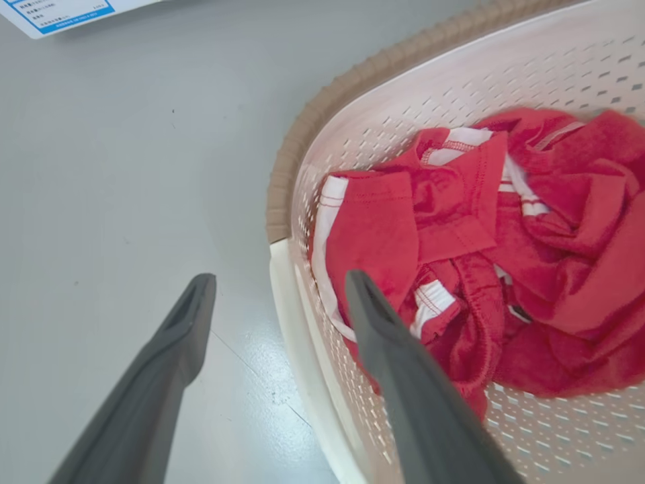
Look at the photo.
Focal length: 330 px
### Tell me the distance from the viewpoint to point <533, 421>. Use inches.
6.9 inches

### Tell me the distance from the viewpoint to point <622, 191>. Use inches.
7.0 inches

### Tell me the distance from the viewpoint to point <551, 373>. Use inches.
7.2 inches

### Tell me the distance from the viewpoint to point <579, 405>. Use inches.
7.0 inches

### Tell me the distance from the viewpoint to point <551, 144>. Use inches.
7.6 inches

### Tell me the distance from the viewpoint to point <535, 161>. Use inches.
7.6 inches

